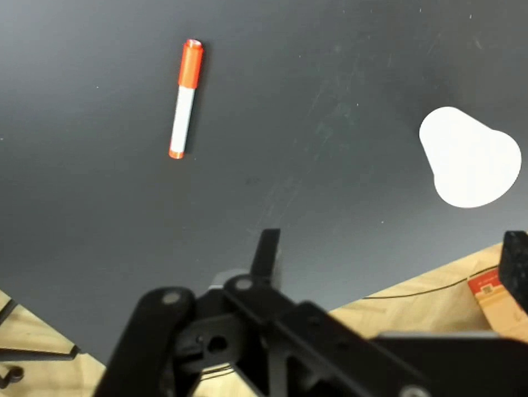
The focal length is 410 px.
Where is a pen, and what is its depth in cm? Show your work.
Position in the image: (185, 101)
Edges: (177, 159), (195, 39)
Span in the image = √((195 − 177)² + (159 − 39)²) = 121 px
True span ≈ 14.1 cm
Depth = focal length × true span / span in the image = 410 × 14.1 / 121 = 47.8 cm
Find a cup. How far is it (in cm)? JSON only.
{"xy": [471, 160], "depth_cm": 40.6}
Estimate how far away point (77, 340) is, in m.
0.68
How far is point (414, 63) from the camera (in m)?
0.47
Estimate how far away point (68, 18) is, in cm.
41.8
